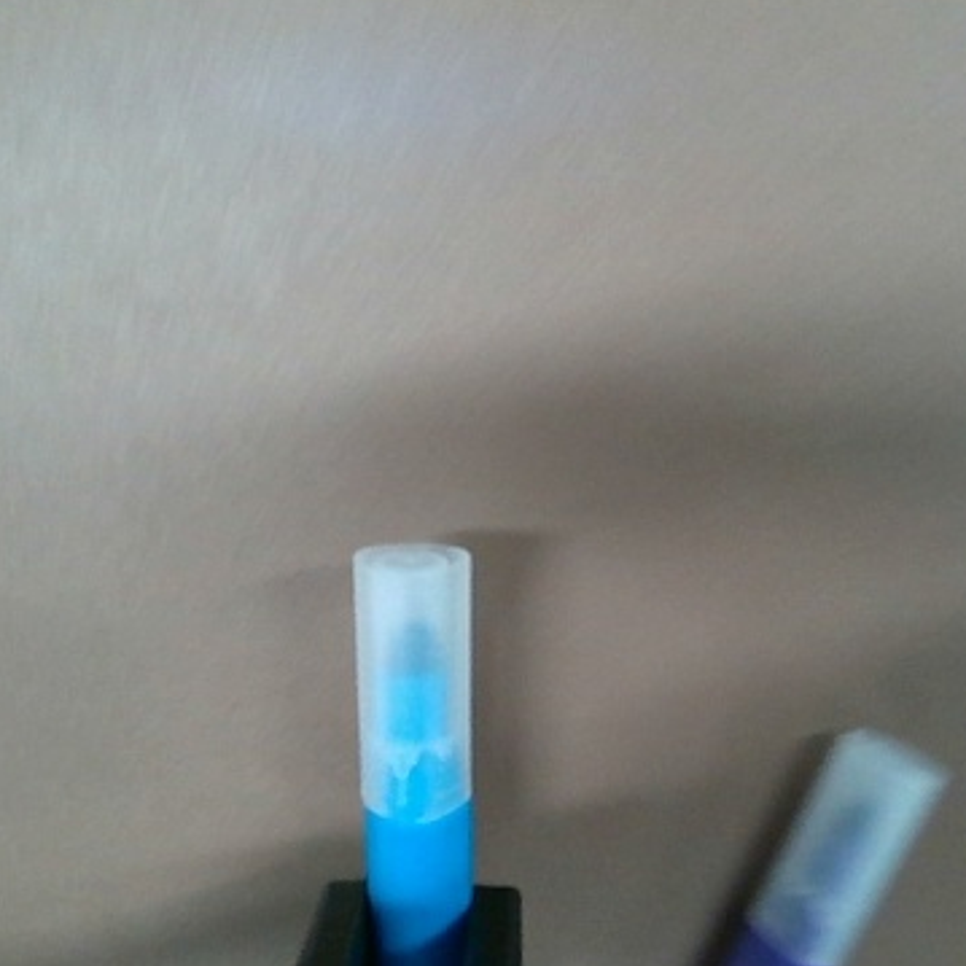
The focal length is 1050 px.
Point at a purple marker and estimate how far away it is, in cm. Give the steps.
Pixel: (875, 789)
Opposite edges: (771, 869), (870, 918)
Size in pixels = sqrt((870 - 771)^2 + (918 - 869)^2) = 110 px
Actual size: about 1.7 cm
Distance = focal length * actual size / size in pixels = 1050 * 1.7 / 110 = 16.2 cm
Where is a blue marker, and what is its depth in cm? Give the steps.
Pixel: (410, 587)
Opposite edges: (369, 880), (472, 879)
Size in pixels = sqrt((472 - 369)^2 + (880 - 879)^2) = 103 px
Actual size: about 1.4 cm
Distance = focal length * actual size / size in pixels = 1050 * 1.4 / 103 = 14.3 cm
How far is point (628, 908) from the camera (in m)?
0.177
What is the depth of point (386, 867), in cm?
14.5
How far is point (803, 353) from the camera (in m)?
0.155
